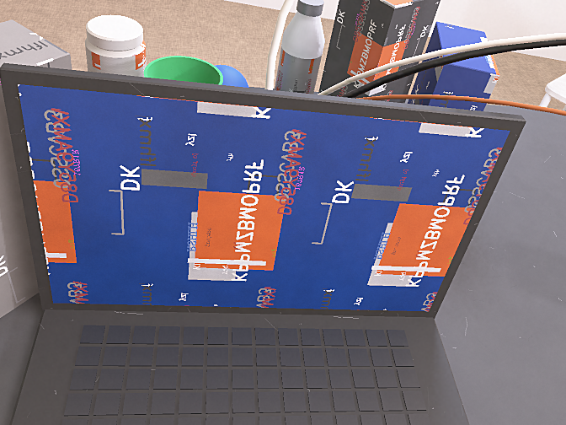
Please tell me the depth of the spot at pixel <109, 180> as seen from the camera. Give it in cm. Answer in JSON. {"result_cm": 36.5}
If I'm looking through this camera, how far away is the spot at pixel <28, 178>? Give it in cm. Answer in JSON. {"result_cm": 35.9}
How far would I have to move to get from the laptop near <242, 250> to the bottle near <301, 49> in a straight line? Give it in cm. Answer in JSON. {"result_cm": 31.4}
How far is the bottle near <301, 49> from where the picture was taken? Give it in cm. Answer in JSON. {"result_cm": 63.5}
Which is nearest the camera out of the laptop near <242, 250> and the spot at pixel <312, 131>? Answer in JSON. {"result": "spot at pixel <312, 131>"}
Which is at a greater distance from the camera, the spot at pixel <480, 93> or the spot at pixel <365, 159>? Answer in JSON. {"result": "spot at pixel <480, 93>"}
